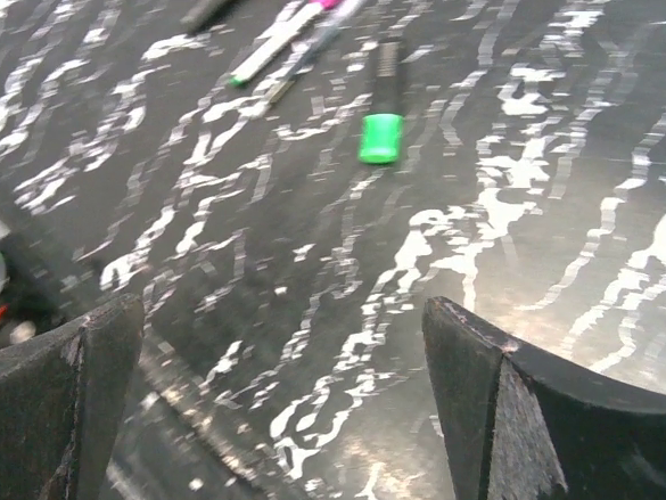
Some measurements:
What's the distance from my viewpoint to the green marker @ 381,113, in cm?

40.0cm

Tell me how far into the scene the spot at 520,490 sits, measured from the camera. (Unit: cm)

8.6cm

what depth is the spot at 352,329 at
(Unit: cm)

36.4cm

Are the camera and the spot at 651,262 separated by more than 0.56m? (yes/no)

no

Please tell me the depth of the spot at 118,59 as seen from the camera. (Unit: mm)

490mm

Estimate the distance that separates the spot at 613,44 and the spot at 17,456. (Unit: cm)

42.8cm

